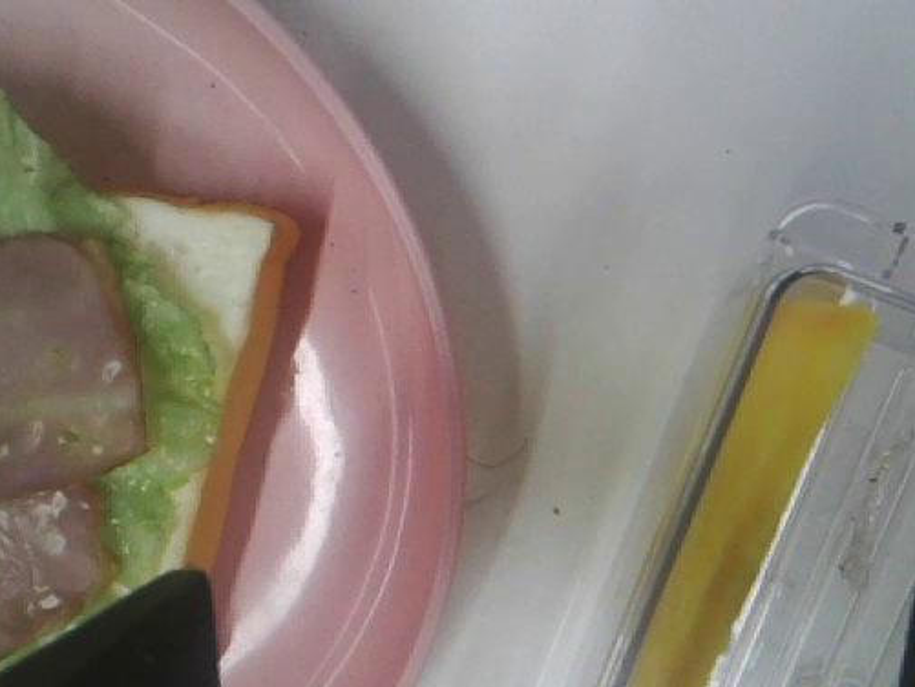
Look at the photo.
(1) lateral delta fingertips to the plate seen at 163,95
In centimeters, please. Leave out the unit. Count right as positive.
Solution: -7.6
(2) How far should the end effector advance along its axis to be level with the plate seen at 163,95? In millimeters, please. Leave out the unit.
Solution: 86
